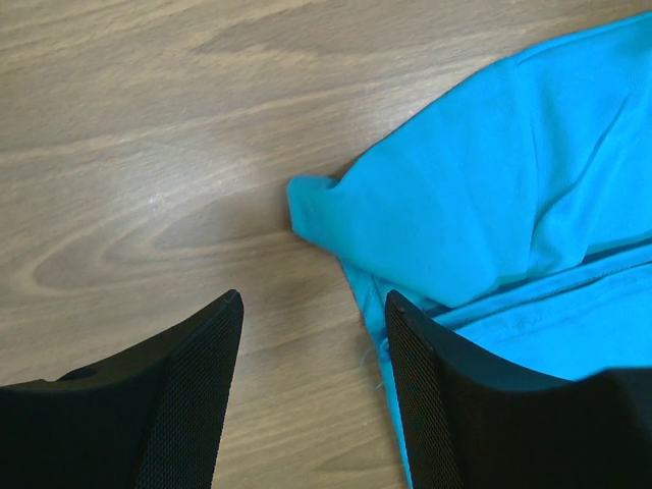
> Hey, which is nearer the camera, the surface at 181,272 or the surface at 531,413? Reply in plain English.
Should be the surface at 531,413.
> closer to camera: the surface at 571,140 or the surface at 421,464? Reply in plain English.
Closer: the surface at 421,464
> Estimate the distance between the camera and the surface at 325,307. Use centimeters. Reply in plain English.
20 centimetres or so.
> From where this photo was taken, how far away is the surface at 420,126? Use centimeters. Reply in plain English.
18 centimetres, roughly.
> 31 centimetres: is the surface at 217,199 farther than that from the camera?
no
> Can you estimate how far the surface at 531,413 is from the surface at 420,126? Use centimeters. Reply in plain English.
About 16 centimetres apart.
